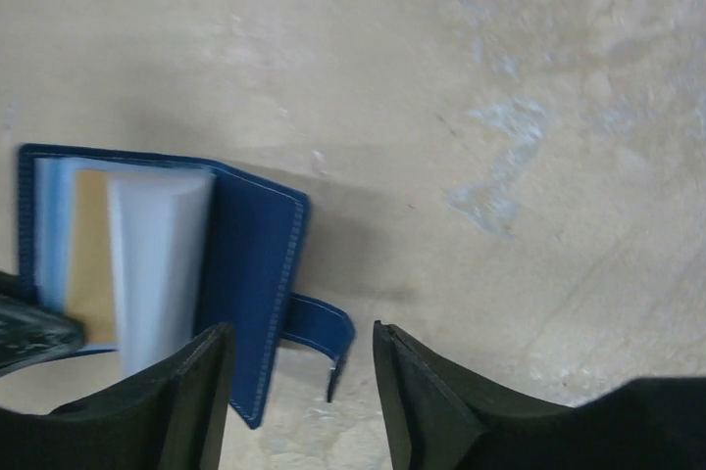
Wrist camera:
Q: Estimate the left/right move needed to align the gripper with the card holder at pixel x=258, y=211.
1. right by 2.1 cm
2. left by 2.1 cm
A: 2.
